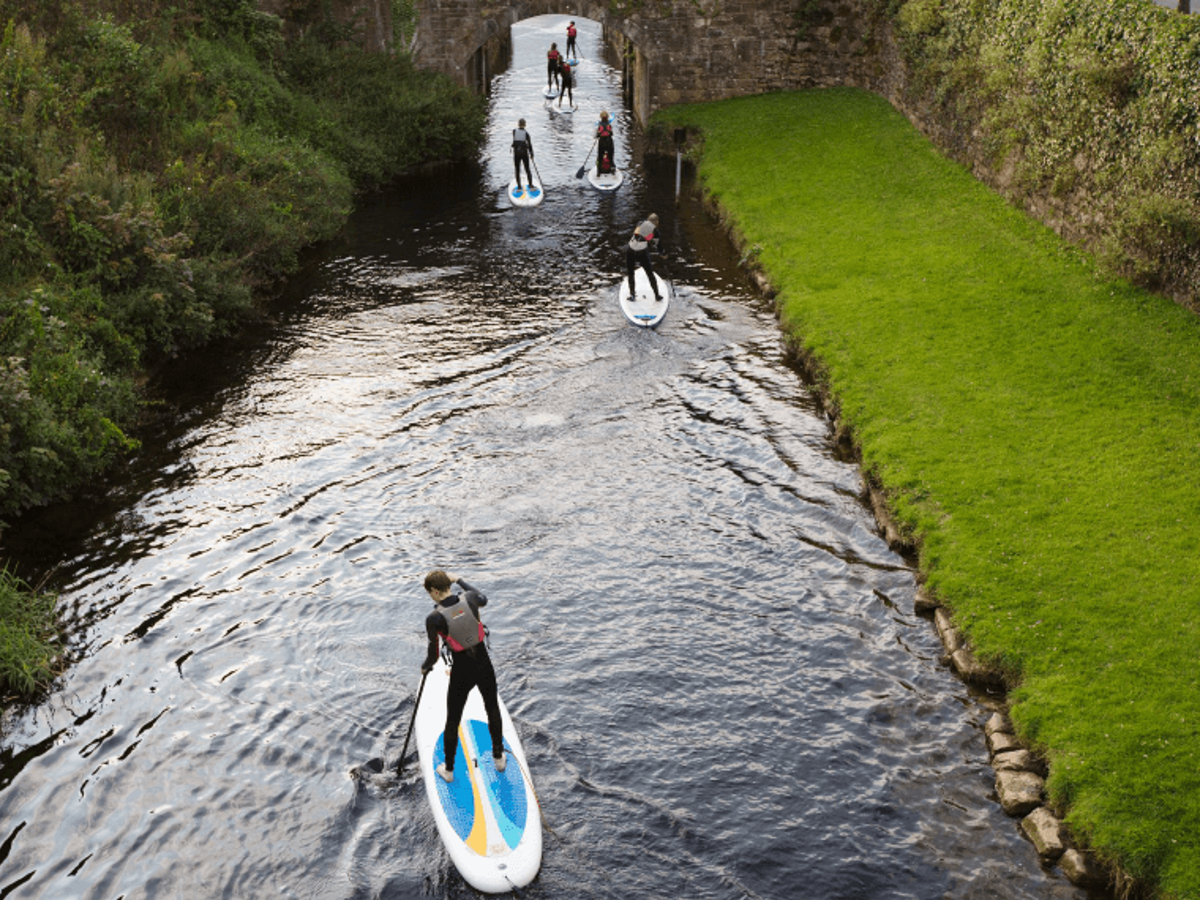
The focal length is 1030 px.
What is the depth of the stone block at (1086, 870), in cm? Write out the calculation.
Edge pixels: (1066, 849), (1103, 886)
Physical size: about 40.4 cm
Apparent size = sqrt((1103 - 1066)^2 + (886 - 849)^2) = 52 px
Distance = focal length * physical size / apparent size = 1030 * 40.4 / 52 = 800.2 cm
